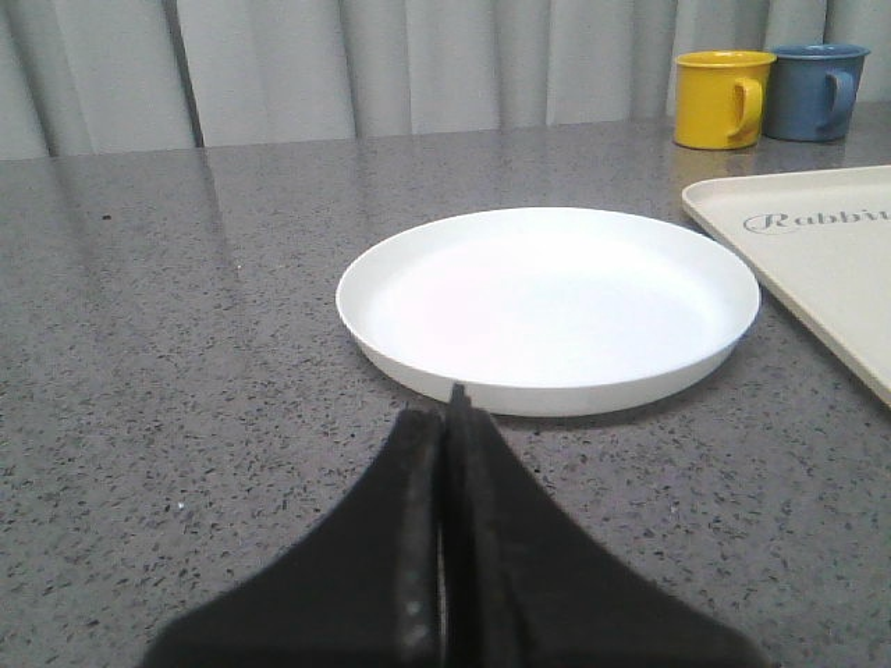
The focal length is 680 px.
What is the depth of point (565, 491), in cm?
21.5
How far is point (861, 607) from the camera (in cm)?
17.2
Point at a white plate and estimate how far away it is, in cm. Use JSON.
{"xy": [561, 312], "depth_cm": 32.4}
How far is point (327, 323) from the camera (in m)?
0.332
